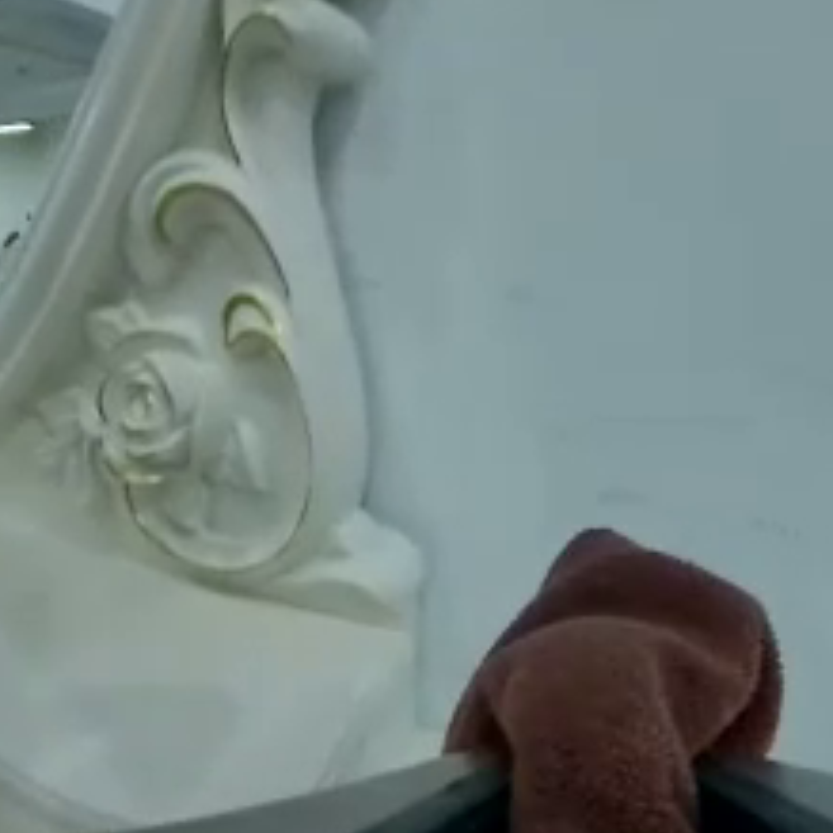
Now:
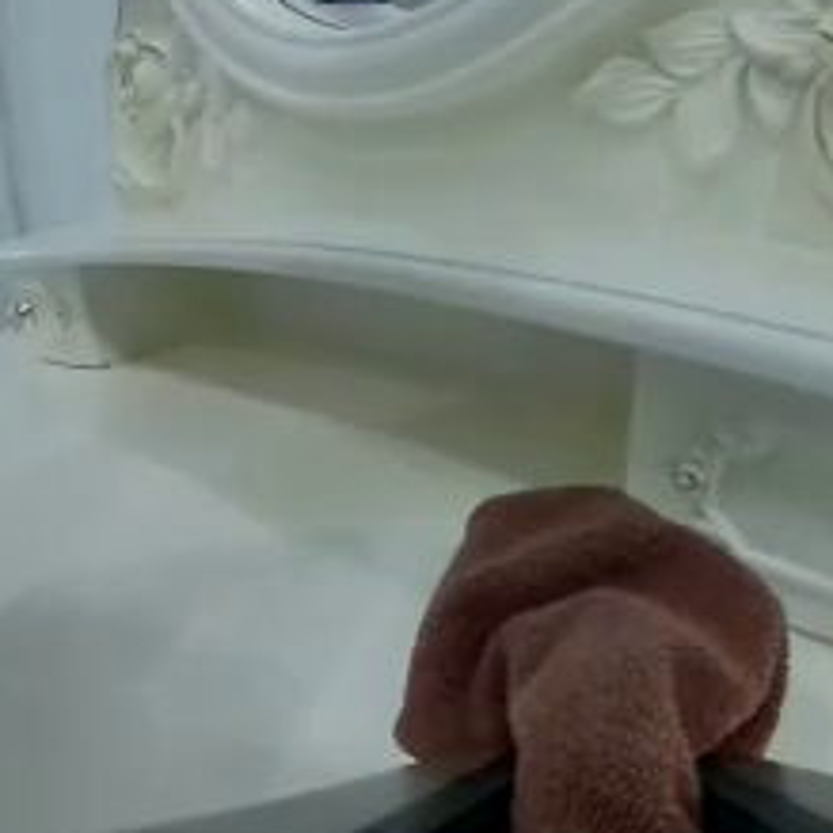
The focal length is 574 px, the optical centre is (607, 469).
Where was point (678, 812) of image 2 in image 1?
on the gripper
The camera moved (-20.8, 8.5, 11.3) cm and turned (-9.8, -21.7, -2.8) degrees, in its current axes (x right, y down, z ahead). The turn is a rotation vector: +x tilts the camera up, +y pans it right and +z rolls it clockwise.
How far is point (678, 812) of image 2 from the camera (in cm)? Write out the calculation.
Same point in image 1: it moves with the camera, so can't triangulate
Depth by eye ~ 8.4 cm
